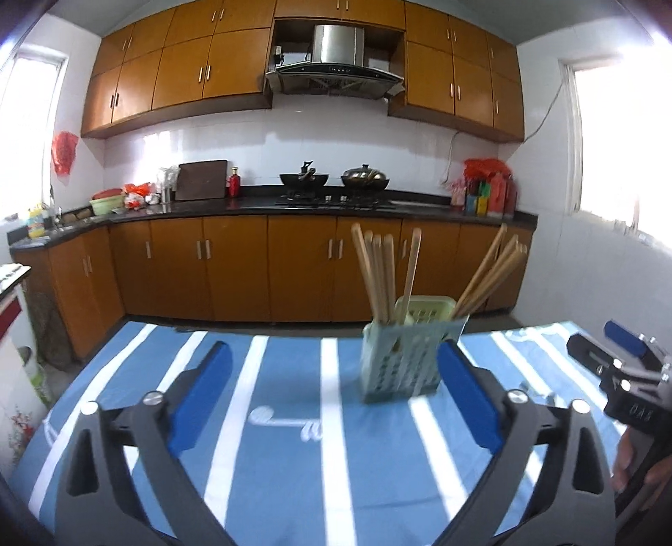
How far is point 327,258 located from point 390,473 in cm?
129.2

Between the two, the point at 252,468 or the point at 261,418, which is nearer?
the point at 252,468

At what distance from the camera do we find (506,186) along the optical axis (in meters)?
1.653

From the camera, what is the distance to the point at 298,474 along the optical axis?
0.753ft

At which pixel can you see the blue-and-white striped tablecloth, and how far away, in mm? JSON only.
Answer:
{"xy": [294, 442], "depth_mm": 274}

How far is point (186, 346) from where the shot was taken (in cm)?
42.4

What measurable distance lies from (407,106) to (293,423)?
6.026 ft

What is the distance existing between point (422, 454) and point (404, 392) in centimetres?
10.6

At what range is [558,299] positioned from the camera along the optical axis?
52.81 inches

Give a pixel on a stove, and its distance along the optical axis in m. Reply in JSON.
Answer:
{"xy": [335, 199], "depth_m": 1.576}

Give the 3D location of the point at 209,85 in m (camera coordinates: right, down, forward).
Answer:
(-0.804, -1.194, 1.184)

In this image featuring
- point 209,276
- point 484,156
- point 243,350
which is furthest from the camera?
point 484,156

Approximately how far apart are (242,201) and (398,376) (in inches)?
60.84

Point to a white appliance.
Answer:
(16, 360)

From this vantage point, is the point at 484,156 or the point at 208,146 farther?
the point at 484,156

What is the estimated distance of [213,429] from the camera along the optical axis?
0.889 ft

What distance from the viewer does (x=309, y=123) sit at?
1696mm

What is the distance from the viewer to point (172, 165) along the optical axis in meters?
1.634

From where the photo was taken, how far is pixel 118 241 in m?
1.250

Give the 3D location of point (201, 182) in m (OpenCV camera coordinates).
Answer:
(-1.008, -0.674, 1.674)

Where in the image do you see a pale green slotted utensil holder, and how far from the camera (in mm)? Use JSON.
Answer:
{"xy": [402, 357], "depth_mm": 319}
